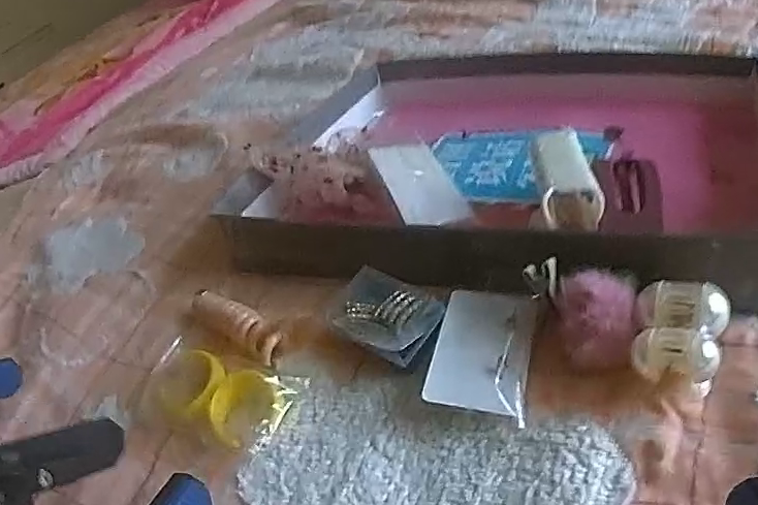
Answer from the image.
**Question:** The pink pom-pom: how wide?
**Answer:** approx. 0.03 metres

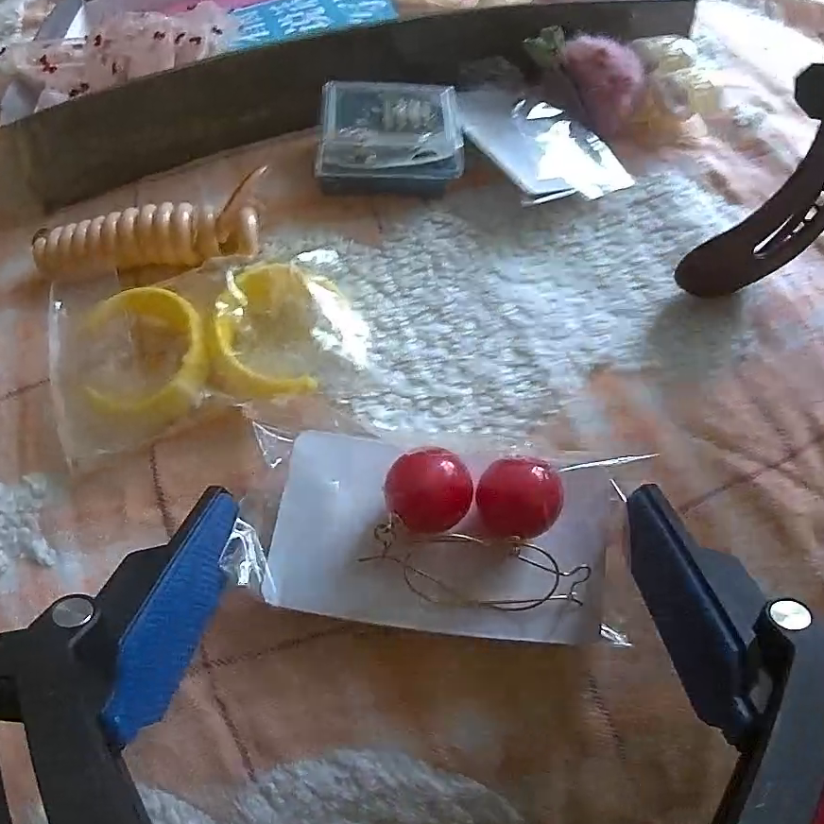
**Question:** The small blue case: how wide?
**Answer:** approx. 0.04 metres

